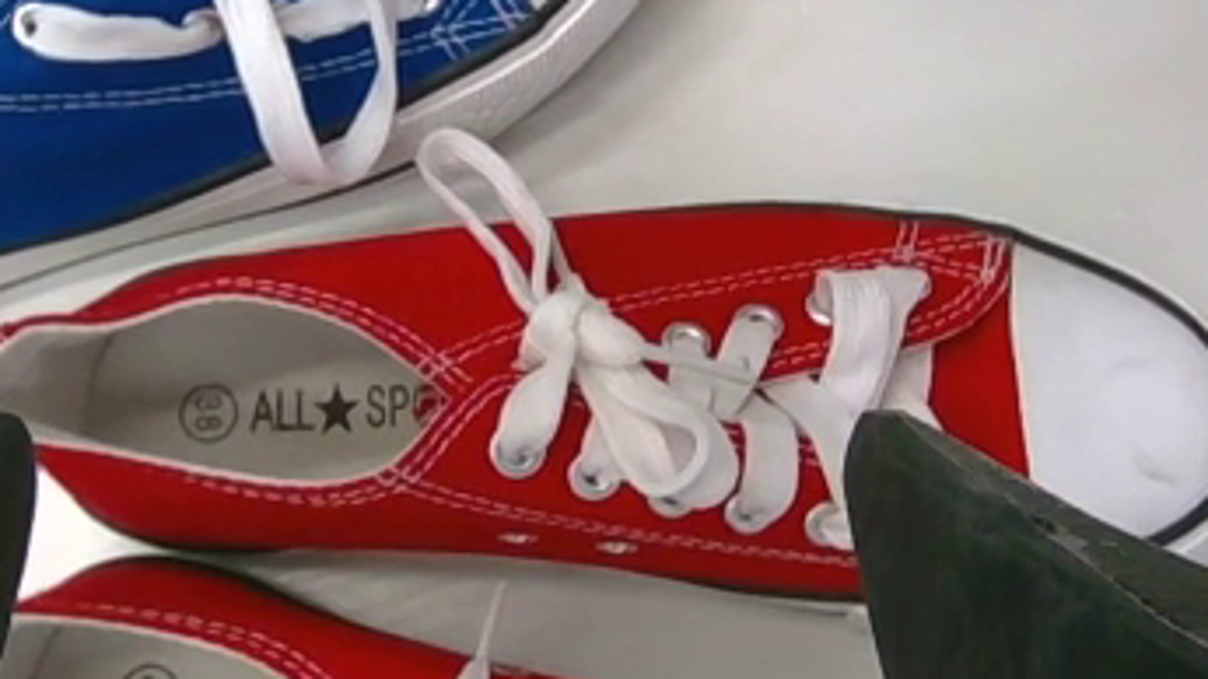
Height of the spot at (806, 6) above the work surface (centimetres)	0.0
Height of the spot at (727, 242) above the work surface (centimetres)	3.5
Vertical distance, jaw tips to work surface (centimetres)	16.5
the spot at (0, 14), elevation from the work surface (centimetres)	6.9
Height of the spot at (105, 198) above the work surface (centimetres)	3.2
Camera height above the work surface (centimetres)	31.3
